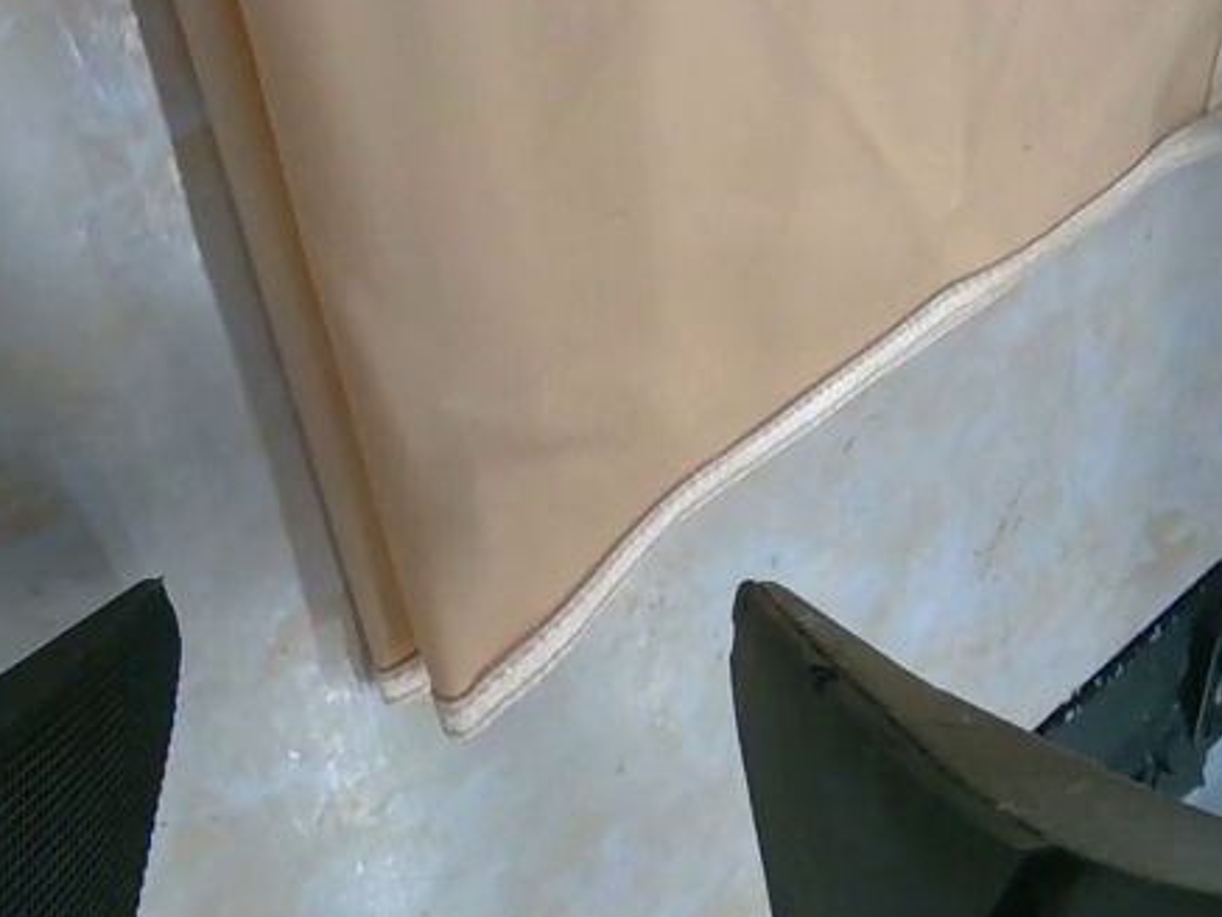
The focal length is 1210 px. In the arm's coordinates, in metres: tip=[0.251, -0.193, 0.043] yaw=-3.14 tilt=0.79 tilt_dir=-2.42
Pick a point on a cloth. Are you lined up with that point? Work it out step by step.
Cloth: at (686, 68)
Where the gripper would land if it went straight down: (326, 530)
Gap right in the image: about 0.064 m
Gap up in the image: about 0.060 m
Image right, in the arm's axes = (cos(yaw), sin(yaw)) = (cos(-3.14), sin(-3.14)) = (-1.000, -0.002)
Image up, in the arm's axes = (-sin(yaw), cos(yaw)) = (0.002, -1.000)
Move = gap right * image right + gap up * image up = 0.064 * (-1.000, -0.002) + 0.060 * (0.002, -1.000) = (-0.064, -0.060) m
Target = tip + move = (0.251, -0.193) + (-0.064, -0.060) = (0.187, -0.253) m
Distance to move = sqrt((-0.064)^2 + (-0.060)^2) = 0.088 m
Lined up (within 0.02 m)? 0.088 >= 0.02, so no
